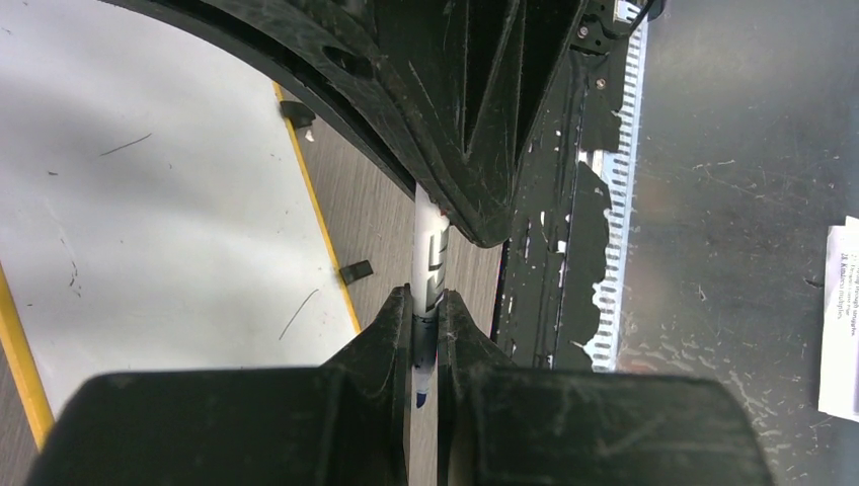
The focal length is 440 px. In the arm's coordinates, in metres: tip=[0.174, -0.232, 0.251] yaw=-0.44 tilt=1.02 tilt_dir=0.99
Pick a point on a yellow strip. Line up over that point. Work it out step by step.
Yellow strip: at (308, 184)
Where the gripper would land: (368, 301)
Error right in the picture ~ -0.052 m
Error up in the picture ~ 0.094 m
Picture right, in the arm's axes = (cos(yaw), sin(yaw)) = (cos(-0.44), sin(-0.44)) = (0.905, -0.426)
Picture up, in the arm's axes = (-sin(yaw), cos(yaw)) = (0.426, 0.905)
Move = error right * picture right + error up * picture up = -0.052 * (0.905, -0.426) + 0.094 * (0.426, 0.905) = (-0.007, 0.107) m
Target = tip + move = (0.174, -0.232) + (-0.007, 0.107) = (0.167, -0.125) m
Length of the move = sqrt((-0.007)**2 + 0.107**2) = 0.107 m
Lined up before moving (within 0.02 m)? 0.107 >= 0.02, so no
